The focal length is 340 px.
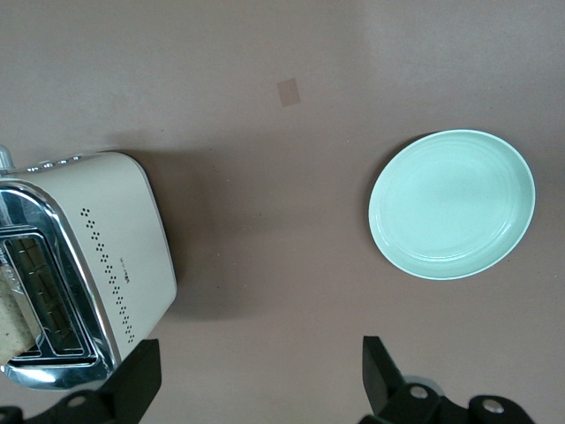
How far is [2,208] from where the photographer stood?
311mm

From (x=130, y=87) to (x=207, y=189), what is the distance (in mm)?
164

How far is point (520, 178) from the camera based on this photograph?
411 mm

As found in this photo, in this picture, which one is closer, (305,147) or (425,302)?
(305,147)

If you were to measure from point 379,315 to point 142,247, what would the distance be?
352 mm

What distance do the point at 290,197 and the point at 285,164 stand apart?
0.046 m

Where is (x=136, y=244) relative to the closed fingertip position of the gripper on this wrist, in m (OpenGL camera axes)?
(-0.173, 0.027, -0.255)

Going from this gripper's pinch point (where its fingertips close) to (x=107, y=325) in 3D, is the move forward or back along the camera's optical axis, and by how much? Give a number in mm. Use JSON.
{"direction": "forward", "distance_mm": 195}

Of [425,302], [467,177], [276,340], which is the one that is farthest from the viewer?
[276,340]

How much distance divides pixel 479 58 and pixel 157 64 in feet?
1.257

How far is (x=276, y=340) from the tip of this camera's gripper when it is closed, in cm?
41.7

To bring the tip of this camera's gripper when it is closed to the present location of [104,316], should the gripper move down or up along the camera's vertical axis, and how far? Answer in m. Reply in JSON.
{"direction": "down", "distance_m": 0.043}

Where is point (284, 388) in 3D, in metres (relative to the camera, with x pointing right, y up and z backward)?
(-0.001, -0.300, -0.592)

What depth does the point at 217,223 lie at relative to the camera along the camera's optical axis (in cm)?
49.5

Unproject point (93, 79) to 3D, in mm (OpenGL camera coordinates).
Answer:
(-251, 177, -442)

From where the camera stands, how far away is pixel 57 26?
16.71 inches

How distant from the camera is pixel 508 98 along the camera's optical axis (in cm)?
39.5

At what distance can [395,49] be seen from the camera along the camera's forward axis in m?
0.391

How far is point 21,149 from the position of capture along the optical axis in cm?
48.9

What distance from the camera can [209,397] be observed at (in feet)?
2.040

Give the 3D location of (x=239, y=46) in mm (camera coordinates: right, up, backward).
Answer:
(-55, 203, -408)

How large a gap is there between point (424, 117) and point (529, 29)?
0.135 meters

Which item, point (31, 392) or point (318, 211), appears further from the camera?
point (31, 392)

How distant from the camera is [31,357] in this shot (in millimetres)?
374

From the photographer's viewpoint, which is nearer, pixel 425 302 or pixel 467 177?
pixel 467 177

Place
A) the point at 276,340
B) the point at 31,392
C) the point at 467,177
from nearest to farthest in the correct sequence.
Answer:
the point at 467,177, the point at 276,340, the point at 31,392

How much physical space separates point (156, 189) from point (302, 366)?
0.367 meters
